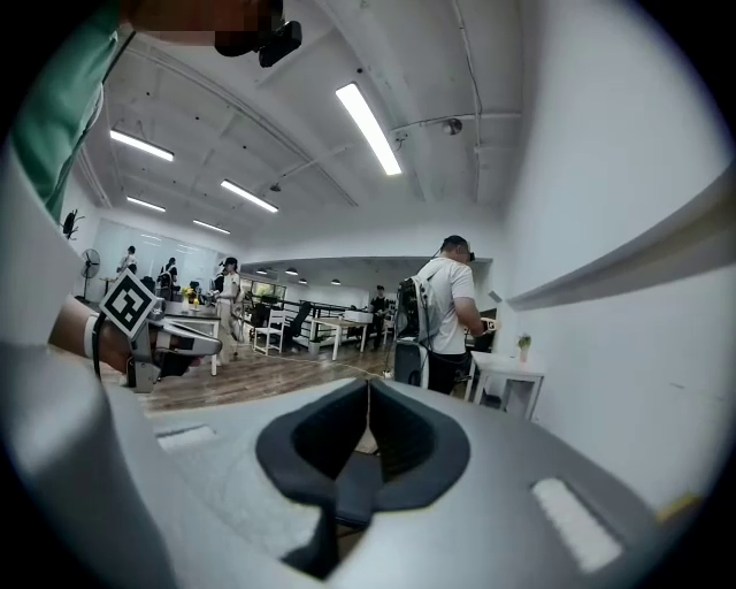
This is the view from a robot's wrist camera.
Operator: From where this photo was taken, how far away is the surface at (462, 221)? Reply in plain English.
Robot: The z-distance from the camera to the surface at (462, 221) is 282 centimeters.
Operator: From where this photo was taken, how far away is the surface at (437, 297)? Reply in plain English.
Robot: The z-distance from the camera to the surface at (437, 297) is 102 centimeters.
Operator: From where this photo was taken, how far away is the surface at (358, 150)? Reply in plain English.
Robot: The z-distance from the camera to the surface at (358, 150) is 237 centimeters.
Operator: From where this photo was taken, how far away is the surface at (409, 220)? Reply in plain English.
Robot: The z-distance from the camera to the surface at (409, 220) is 333 centimeters.
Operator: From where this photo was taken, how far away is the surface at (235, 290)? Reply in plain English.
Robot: The z-distance from the camera to the surface at (235, 290) is 217 centimeters.
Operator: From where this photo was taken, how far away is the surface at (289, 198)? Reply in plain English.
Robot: The z-distance from the camera to the surface at (289, 198) is 410 centimeters.
